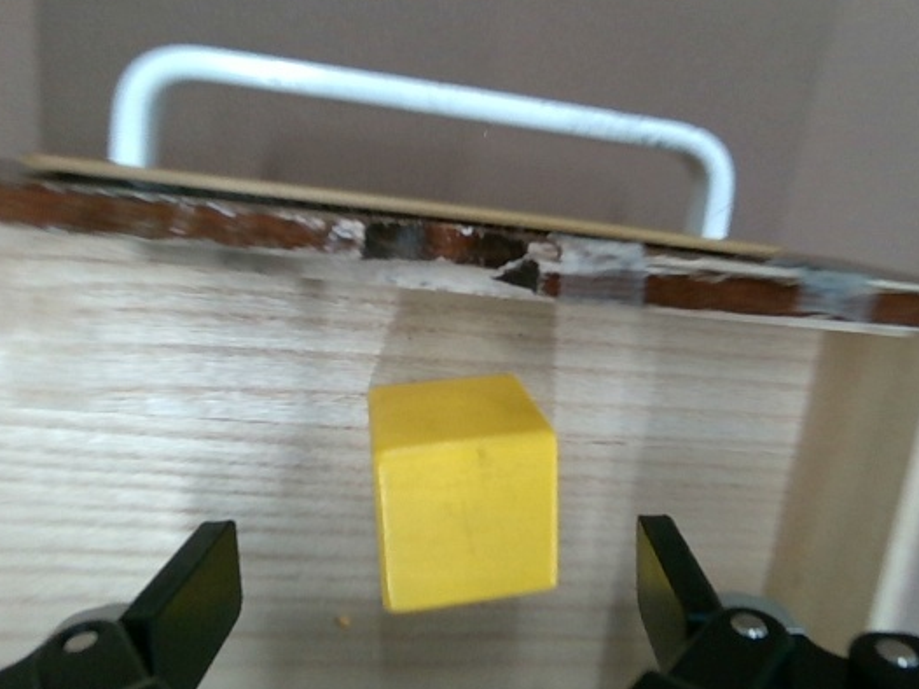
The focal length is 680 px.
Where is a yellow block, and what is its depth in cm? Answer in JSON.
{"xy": [460, 488], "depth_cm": 14.9}
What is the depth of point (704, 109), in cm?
32.7
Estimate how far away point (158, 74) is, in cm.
16.2
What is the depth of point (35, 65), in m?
0.269
